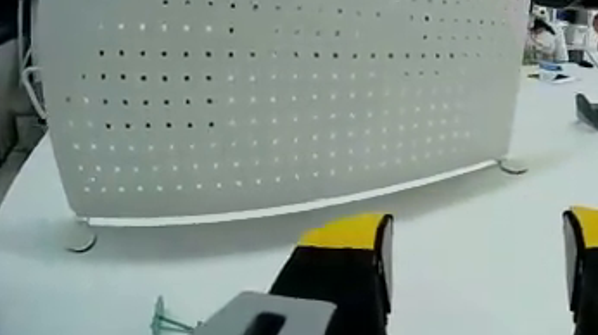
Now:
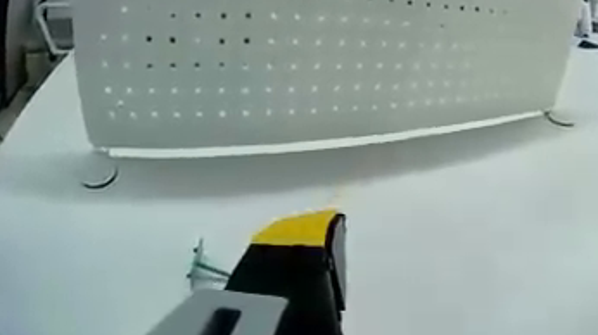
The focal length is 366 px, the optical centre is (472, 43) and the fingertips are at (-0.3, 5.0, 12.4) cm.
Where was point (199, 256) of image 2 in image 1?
[161, 311]
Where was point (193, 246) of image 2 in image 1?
[155, 303]
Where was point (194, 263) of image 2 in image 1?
[158, 317]
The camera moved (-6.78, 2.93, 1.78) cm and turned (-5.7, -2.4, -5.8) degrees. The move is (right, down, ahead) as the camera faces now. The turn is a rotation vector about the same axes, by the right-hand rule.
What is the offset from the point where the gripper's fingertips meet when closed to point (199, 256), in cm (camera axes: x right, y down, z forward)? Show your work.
In image 1: (161, 311)
Lens distortion: too large to triangulate
Estimated depth ~ 16.8 cm
Right of the camera ~ -19.0 cm
Down from the camera ~ 14.9 cm
Offset = (right, down, depth) - fingertips = (-19.0, 14.9, 16.8) - (-0.3, 5.0, 12.4) = (-18.7, 9.9, 4.4) cm
Would the fingertips close on that exact spot? no
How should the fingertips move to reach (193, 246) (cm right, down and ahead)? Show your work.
In image 1: (155, 303)
Lens distortion: too large to triangulate
Estimated depth ~ 18.6 cm
Right of the camera ~ -21.4 cm
Down from the camera ~ 15.7 cm
Offset = (right, down, depth) - fingertips = (-21.4, 15.7, 18.6) - (-0.3, 5.0, 12.4) = (-21.1, 10.7, 6.2) cm
Would the fingertips close on that exact spot? no
